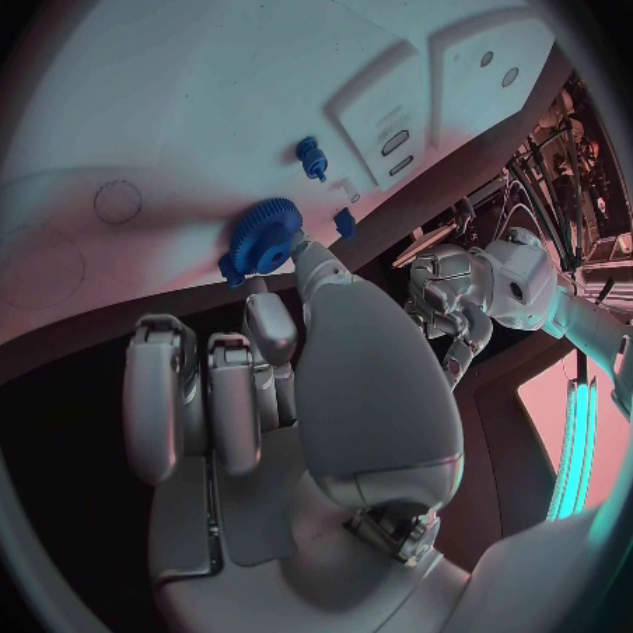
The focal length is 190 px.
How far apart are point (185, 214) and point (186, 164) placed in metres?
0.030

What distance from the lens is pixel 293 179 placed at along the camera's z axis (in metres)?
0.114

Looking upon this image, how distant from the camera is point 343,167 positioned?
12.6 centimetres

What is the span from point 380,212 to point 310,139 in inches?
7.95

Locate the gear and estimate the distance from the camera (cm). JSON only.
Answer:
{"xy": [263, 237], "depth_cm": 12.5}

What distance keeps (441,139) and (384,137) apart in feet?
0.269

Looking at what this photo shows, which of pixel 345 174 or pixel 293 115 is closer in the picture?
pixel 293 115

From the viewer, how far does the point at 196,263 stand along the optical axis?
5.20 inches

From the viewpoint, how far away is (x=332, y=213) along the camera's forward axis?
0.618 ft

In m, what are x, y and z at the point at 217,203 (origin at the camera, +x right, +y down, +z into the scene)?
(-0.058, -0.054, 0.095)

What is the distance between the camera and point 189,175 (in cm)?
6.8

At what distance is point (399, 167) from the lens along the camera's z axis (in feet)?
0.467

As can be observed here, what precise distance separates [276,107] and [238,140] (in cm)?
2.1

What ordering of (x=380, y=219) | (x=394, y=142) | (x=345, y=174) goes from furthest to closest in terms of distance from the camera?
(x=380, y=219), (x=345, y=174), (x=394, y=142)

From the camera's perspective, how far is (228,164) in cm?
7.7

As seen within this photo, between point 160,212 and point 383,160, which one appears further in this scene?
point 383,160

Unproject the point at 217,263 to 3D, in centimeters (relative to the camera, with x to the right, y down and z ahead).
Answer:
(-8.8, -3.8, 15.2)

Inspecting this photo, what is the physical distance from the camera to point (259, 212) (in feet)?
0.383
